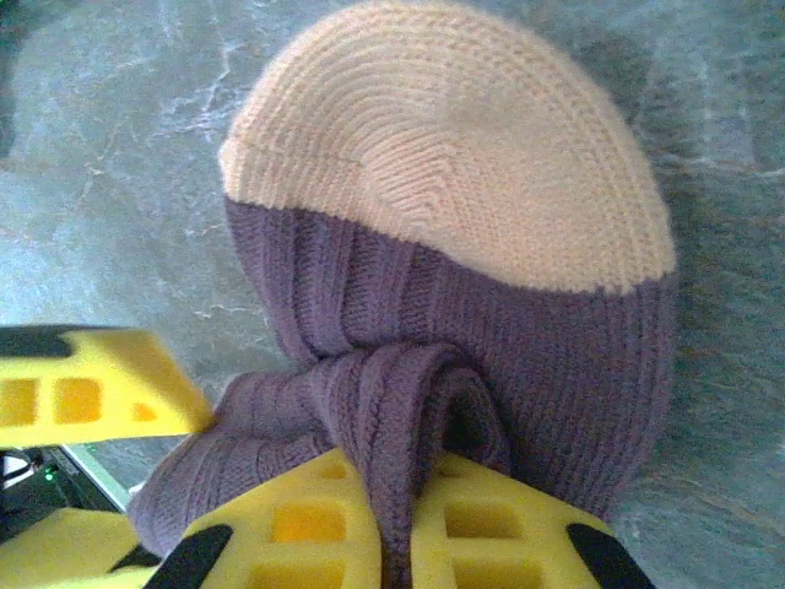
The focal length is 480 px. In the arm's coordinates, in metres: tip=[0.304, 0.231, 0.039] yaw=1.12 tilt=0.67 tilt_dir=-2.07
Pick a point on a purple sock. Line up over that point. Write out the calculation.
Purple sock: at (422, 405)
Where the gripper would land: (461, 411)
Offset right in the image ≈ 0.009 m, ignoring height (the point only appears left of the landing spot because of the viewpoint)
Offset up in the image ≈ 0.023 m
Image right, in the arm's axes = (cos(yaw), sin(yaw)) = (cos(1.12), sin(1.12)) = (0.436, 0.900)
Image up, in the arm's axes = (-sin(yaw), cos(yaw)) = (-0.900, 0.436)
Move = offset right × image right + offset up × image up = 0.009 × (0.436, 0.900) + 0.023 × (-0.900, 0.436) = (-0.017, 0.018) m
New position = tip + move = (0.304, 0.231) + (-0.017, 0.018) = (0.287, 0.249) m
Distance to move = √((-0.017)² + 0.018²) = 0.025 m
Lined up before the move (within 0.02 m)? 0.025 ≥ 0.02, so no
